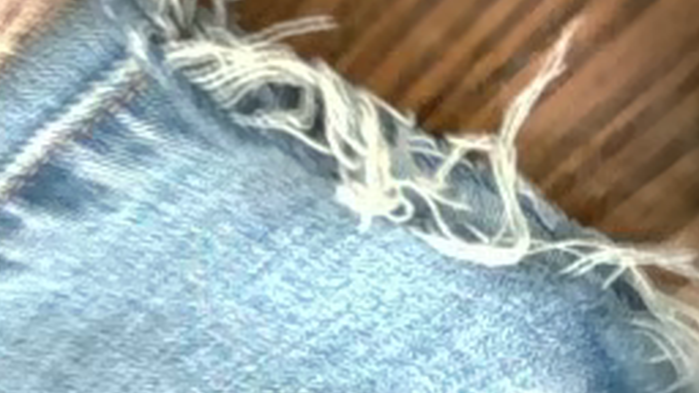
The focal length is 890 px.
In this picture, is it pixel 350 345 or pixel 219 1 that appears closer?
pixel 219 1

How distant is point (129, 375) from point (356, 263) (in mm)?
42

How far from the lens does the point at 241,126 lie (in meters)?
0.111

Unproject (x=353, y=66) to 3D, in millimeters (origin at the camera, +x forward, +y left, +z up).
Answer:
(108, 0, 16)

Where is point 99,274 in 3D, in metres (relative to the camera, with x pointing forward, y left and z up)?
(0.126, 0.035, -0.011)

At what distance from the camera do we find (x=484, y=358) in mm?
127

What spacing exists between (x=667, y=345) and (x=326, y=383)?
0.049m

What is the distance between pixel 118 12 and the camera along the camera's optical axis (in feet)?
0.347

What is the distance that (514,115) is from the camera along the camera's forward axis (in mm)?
110

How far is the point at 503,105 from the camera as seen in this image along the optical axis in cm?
10.9

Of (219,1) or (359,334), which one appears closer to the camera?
(219,1)

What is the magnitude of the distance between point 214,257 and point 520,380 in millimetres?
47

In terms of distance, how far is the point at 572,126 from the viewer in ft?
0.360

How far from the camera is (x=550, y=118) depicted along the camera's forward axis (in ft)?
0.360

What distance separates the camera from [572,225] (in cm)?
11.6

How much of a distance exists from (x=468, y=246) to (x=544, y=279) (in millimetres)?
12

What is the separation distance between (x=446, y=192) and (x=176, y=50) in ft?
0.124

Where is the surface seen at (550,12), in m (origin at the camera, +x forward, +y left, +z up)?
(0.103, -0.023, 0.021)

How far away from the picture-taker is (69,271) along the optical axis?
12.6 centimetres

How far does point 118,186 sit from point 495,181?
49 millimetres
